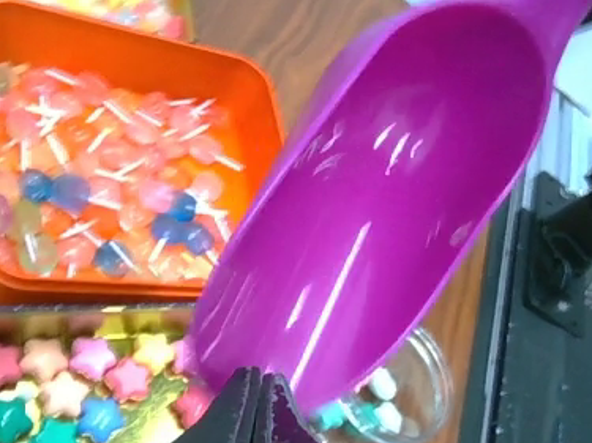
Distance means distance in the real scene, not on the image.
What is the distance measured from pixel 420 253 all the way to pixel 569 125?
71.7 centimetres

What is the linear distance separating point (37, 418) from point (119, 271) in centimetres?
9.8

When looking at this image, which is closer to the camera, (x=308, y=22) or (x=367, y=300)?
(x=367, y=300)

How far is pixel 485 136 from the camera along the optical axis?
0.567 feet

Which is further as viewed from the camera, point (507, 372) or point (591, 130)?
point (591, 130)

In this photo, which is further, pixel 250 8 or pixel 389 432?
pixel 250 8

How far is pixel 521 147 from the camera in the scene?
16.9 cm

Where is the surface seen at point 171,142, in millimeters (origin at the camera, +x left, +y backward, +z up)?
(87, -437, 54)

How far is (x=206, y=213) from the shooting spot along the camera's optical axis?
41.8cm

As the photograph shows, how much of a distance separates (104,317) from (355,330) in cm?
18.8

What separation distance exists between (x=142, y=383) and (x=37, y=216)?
11.5cm

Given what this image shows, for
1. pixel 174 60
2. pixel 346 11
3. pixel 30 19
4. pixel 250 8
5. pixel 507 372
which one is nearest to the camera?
pixel 30 19

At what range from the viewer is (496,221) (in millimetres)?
608

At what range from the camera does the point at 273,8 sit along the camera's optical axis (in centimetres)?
60.3

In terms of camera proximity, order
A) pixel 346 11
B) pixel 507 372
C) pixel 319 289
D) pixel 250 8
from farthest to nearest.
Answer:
pixel 346 11
pixel 250 8
pixel 507 372
pixel 319 289

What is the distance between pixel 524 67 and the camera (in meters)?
0.165

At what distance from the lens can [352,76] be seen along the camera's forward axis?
0.472 ft

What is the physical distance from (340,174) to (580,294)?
0.507m

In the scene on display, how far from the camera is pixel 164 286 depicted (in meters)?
0.318

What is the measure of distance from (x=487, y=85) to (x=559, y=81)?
732mm

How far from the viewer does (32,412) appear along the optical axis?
11.48 inches

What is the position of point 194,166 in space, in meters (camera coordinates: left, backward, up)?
(0.071, -0.438, 0.038)

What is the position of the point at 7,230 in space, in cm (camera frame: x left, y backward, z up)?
(15.8, -33.6, -0.6)
